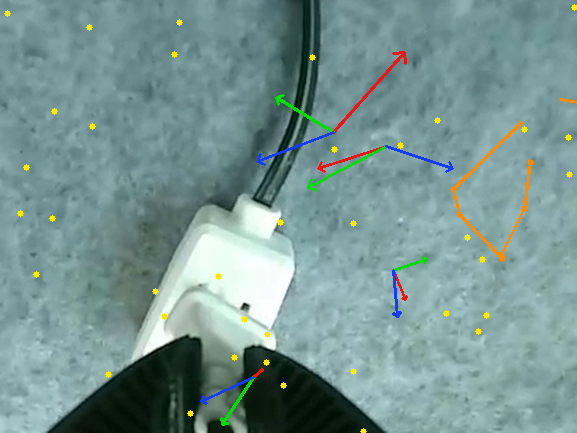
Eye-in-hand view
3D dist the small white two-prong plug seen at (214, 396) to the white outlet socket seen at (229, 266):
1.4 inches
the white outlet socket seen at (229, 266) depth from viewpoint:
5.8 inches
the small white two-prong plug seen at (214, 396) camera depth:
4.7 inches
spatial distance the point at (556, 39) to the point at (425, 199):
1.9 inches
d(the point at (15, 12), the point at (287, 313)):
4.0 inches
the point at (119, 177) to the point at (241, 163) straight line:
1.2 inches
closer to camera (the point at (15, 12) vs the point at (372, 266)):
The point at (15, 12)
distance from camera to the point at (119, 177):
6.3 inches
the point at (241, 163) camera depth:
6.3 inches
